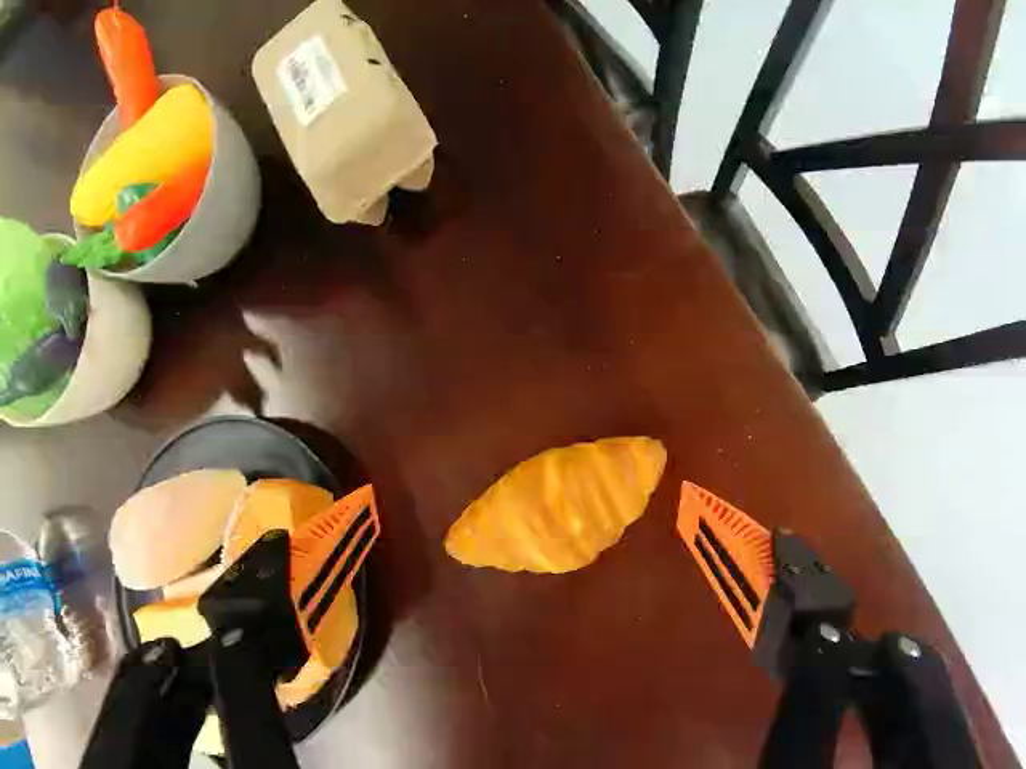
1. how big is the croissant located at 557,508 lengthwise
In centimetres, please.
Around 12.4 cm long.
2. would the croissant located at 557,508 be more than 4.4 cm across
Yes
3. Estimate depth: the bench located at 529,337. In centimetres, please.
Roughly 27.0 cm from the viewpoint.
